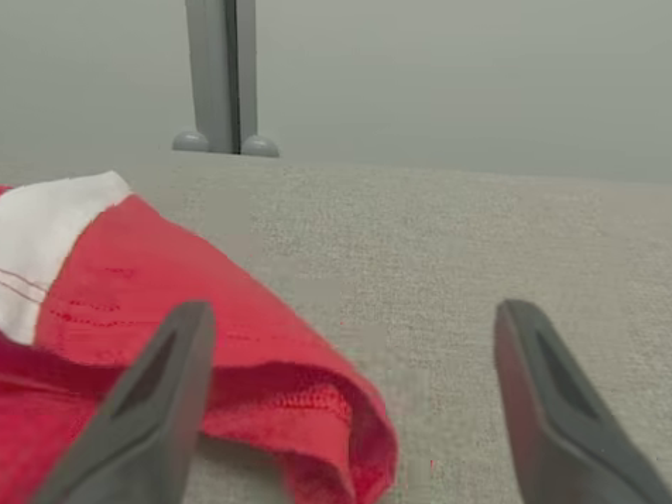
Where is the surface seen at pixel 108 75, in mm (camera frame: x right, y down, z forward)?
(-231, -180, 705)

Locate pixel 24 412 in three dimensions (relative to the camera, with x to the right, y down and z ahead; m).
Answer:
(-0.084, 0.043, 0.188)

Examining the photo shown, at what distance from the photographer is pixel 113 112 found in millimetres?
725

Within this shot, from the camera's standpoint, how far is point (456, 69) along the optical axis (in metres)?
0.678

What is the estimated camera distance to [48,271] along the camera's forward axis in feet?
0.622

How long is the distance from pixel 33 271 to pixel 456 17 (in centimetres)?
55.2

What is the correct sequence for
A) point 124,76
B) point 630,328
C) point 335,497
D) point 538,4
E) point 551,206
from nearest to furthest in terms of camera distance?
point 335,497, point 630,328, point 551,206, point 538,4, point 124,76

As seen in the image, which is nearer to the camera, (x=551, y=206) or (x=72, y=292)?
(x=72, y=292)

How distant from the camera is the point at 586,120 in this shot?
69.6 cm

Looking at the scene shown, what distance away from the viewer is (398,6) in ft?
2.135

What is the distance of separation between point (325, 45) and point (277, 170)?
0.331m

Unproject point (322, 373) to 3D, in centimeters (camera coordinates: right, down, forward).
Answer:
(-0.4, 3.1, 18.1)

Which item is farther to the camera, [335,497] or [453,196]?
[453,196]

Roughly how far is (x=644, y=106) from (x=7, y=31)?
63.3 centimetres

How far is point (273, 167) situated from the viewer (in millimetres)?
386

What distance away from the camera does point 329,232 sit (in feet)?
1.051

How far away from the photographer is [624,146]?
70.9cm

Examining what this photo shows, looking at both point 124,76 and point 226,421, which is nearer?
point 226,421

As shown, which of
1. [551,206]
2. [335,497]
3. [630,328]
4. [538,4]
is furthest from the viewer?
[538,4]

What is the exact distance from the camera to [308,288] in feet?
0.908

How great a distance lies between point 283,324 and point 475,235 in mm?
163

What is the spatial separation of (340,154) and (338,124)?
0.032 meters

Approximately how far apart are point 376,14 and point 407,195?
348 millimetres
